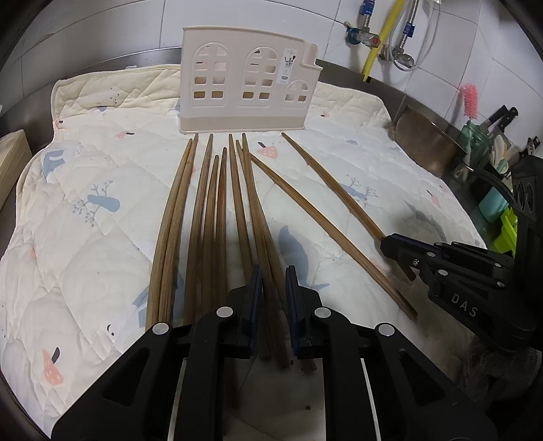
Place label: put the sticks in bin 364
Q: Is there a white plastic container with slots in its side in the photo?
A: Yes, there is a white slotted container at the back of the cloth.
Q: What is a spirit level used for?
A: A spirit level is used to check whether a surface is perfectly horizontal or vertical.
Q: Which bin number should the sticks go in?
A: The sticks should go in bin 364.
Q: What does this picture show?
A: It shows a number of long, thin brown sticks lying on a white patterned cloth, with a white plastic basket behind them and black gripper parts in front.
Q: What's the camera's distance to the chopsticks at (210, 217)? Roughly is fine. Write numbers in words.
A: Sixteen centimetres.
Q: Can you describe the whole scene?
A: Many thin wooden-looking sticks are spread over a white quilted cloth with small blue and reddish patterns. A white slotted container stands behind them, and a metal bowl and other items sit off to the right near a light-coloured wall. Black mechanical parts reach in from the bottom and right of the view.
